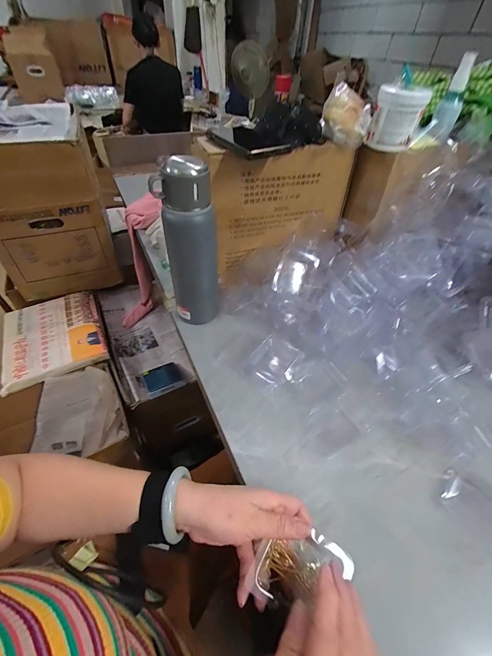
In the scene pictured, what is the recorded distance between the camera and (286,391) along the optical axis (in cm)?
46.2

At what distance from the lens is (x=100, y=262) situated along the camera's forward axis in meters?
1.05

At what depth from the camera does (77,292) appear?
1083mm

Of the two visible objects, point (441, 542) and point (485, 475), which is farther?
point (485, 475)

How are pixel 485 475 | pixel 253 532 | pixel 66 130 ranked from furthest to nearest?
pixel 66 130
pixel 485 475
pixel 253 532

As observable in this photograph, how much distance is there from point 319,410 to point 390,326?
18.8cm

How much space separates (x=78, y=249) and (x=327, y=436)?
3.294ft

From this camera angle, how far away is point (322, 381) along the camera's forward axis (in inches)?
18.75

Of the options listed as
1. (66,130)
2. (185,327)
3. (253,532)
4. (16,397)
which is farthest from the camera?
(66,130)

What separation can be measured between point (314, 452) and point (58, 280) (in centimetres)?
106.1

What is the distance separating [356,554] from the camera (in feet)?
1.02

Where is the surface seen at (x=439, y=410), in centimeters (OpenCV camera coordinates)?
(29.3, 12.5, 43.5)

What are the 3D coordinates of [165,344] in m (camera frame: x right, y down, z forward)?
(-0.282, 0.056, 1.004)

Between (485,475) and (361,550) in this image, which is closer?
(361,550)

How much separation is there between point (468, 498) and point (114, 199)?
8.353 feet

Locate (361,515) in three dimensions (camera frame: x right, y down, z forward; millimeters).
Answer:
(138, 223, 342)

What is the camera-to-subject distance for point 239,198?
1.706ft

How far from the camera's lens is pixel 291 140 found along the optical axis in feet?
1.55

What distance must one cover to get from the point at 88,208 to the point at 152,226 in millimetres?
298

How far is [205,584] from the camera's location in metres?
0.50

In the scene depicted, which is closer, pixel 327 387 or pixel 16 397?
pixel 327 387

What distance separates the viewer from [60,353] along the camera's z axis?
2.865 ft

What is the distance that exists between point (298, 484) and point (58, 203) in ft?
3.25
